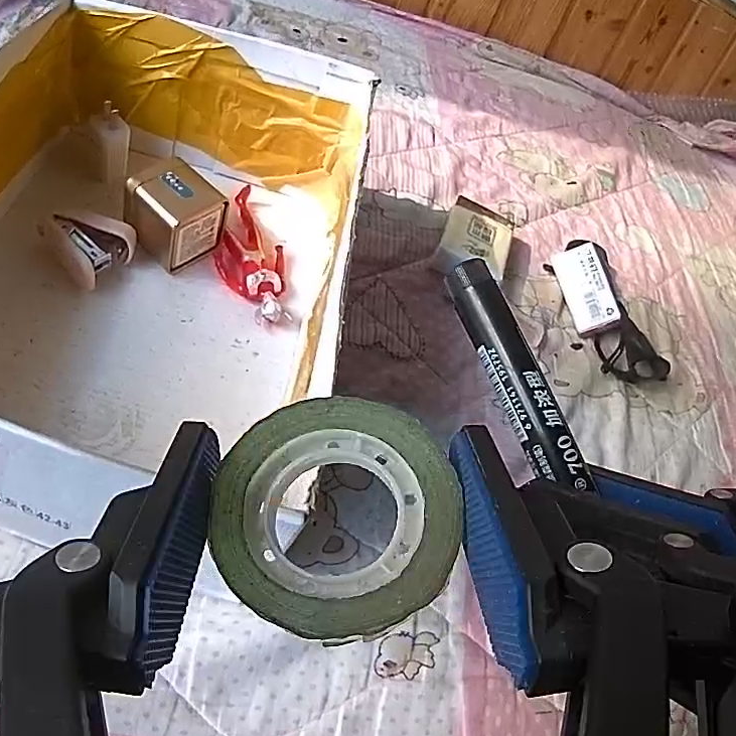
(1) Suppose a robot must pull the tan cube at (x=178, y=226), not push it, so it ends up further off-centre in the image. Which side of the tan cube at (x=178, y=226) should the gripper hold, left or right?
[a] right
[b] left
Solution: b
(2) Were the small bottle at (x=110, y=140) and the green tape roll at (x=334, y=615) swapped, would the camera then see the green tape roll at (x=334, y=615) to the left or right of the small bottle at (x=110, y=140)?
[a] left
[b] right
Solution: a
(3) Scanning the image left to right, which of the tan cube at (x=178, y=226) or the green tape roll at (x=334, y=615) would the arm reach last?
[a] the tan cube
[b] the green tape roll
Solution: b
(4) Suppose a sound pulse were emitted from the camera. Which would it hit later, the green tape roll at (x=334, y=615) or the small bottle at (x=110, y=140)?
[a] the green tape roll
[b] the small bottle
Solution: b
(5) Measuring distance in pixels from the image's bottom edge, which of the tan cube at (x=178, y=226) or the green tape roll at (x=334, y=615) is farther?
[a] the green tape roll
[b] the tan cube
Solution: b
